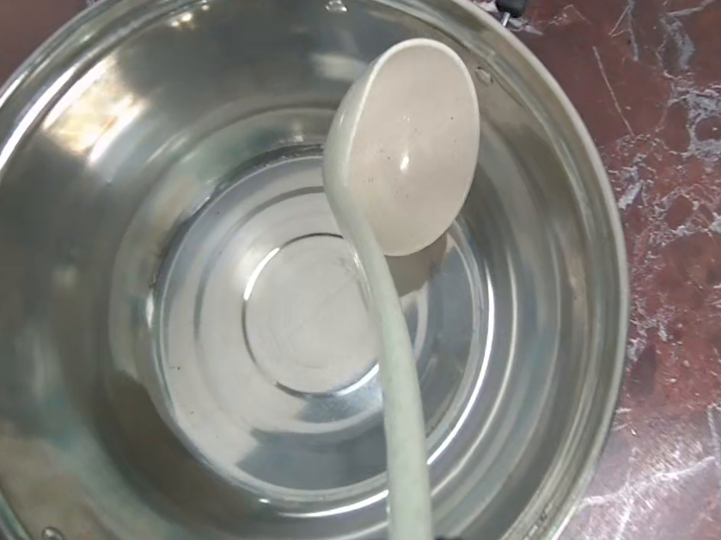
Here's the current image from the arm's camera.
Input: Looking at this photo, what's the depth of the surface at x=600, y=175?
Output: 0.216 metres
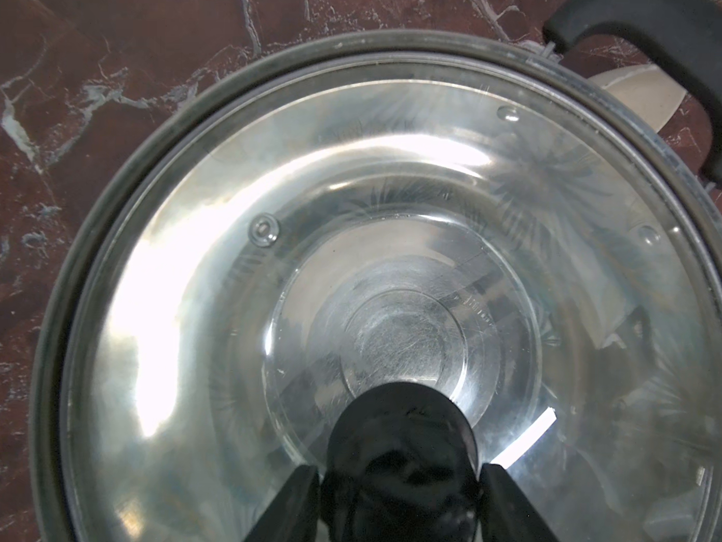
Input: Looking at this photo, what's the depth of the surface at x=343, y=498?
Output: 0.080 metres
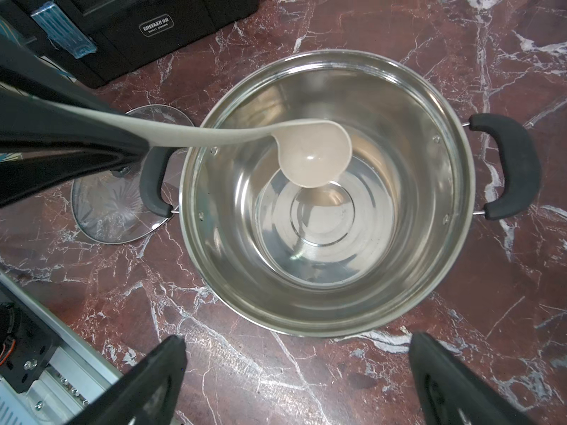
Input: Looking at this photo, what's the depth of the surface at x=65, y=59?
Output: 0.449 metres
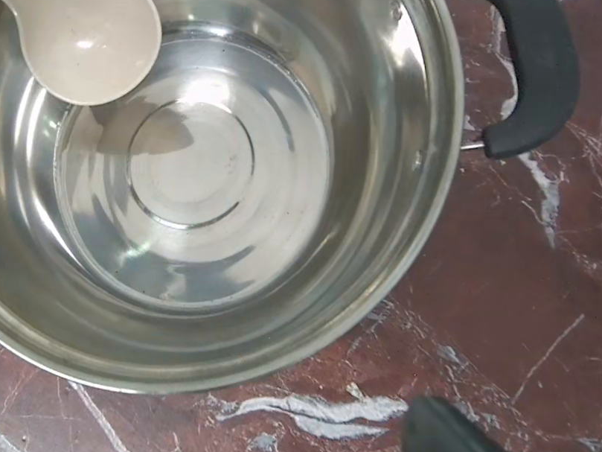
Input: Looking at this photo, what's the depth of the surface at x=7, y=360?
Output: 0.295 metres
